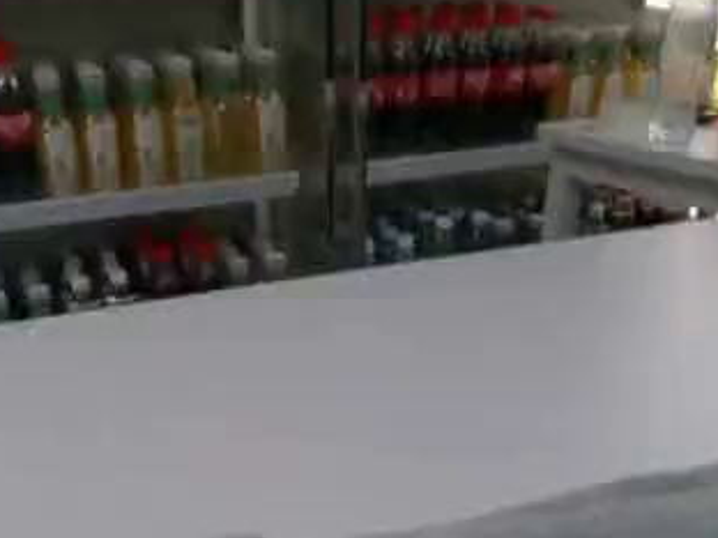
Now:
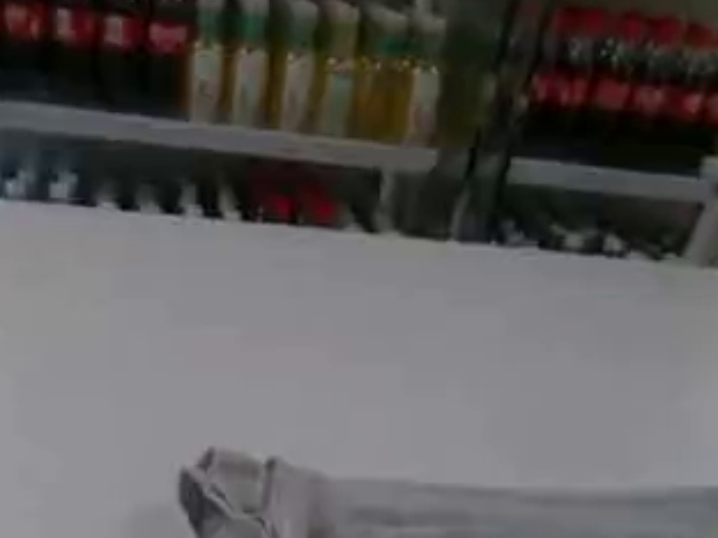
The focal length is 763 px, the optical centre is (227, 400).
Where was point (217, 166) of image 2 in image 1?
[94, 231]
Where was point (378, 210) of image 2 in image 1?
[257, 236]
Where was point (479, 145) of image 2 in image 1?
[334, 158]
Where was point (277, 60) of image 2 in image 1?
[124, 123]
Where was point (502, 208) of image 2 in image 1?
[371, 207]
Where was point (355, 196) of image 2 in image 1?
[233, 228]
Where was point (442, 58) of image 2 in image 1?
[280, 85]
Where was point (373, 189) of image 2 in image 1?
[248, 217]
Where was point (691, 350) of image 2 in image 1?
[544, 332]
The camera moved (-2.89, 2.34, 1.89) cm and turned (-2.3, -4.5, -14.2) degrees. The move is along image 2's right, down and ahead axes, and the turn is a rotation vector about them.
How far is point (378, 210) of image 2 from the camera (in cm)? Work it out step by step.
Match in image 1: (257, 236)
Lens distortion: small
With the camera's turn undone = (257, 236) rotated by (2.3, 4.5, 14.2) degrees = (361, 223)
Parallax in x = 361 - 378 = -17 px
Pixels from centre = 361 - 227 = 134 px
Depth = (focal length * move right - pixels from centre * move ahead) / parallax = (763 * (-2.89) - 134 * 1.89) / (-17) = (-2205.07 - 253.26) / (-17) = -2458.33 / (-17) = 144.6 cm
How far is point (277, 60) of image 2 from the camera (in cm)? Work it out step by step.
Match in image 1: (124, 123)
Lens distortion: small
With the camera's turn undone = (124, 123) rotated by (2.3, 4.5, 14.2) degrees = (258, 80)
Parallax in y = 80 - 60 = 20 px
Pixels from centre = 80 - 400 = -320 px
Depth = (focal length * move down - pixels from centre * move ahead) / parallax = (763 * 2.34 - (-320) * 1.89) / 20 = (1785.42 - (-604.8)) / 20 = 2390.22 / 20 = 119.5 cm
